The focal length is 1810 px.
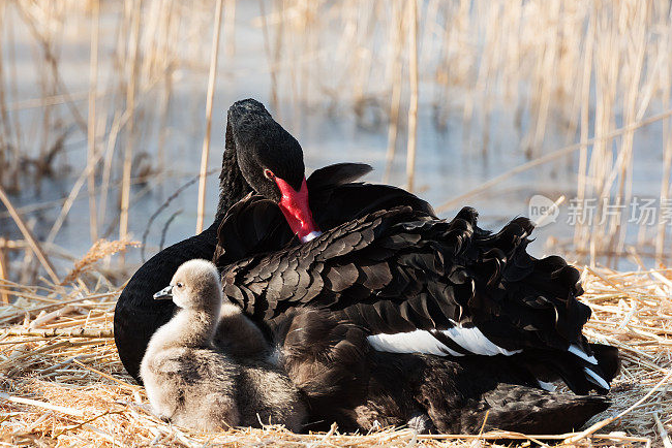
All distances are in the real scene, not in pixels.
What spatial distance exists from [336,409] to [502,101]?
10802 millimetres

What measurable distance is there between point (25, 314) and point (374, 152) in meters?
7.46

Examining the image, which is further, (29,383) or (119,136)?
(119,136)

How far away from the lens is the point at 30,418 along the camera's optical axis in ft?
16.3

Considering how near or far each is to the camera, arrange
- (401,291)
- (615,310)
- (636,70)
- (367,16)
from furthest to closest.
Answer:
(367,16), (636,70), (615,310), (401,291)

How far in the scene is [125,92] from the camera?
1102 centimetres

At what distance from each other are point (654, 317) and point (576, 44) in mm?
6145

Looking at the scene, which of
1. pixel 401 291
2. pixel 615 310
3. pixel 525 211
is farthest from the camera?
pixel 525 211

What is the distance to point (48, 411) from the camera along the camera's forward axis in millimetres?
4992

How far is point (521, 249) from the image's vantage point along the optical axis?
15.7 feet

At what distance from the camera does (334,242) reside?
4684 millimetres

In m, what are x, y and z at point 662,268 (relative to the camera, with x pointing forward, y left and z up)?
(7.83, -1.41, -0.19)

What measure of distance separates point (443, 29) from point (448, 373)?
10.8 metres

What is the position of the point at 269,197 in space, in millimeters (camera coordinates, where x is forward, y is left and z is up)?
(5547, 204, 81)

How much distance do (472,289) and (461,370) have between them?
0.79ft

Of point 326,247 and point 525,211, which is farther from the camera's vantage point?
point 525,211

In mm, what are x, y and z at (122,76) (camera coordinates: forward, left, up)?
(10476, 1236, 853)

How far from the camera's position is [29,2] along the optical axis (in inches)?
565

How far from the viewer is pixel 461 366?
4.62 m

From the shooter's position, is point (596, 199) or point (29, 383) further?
point (596, 199)

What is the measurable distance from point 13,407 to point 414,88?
2.65m

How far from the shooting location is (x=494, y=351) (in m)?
4.56

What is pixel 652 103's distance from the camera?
566 inches
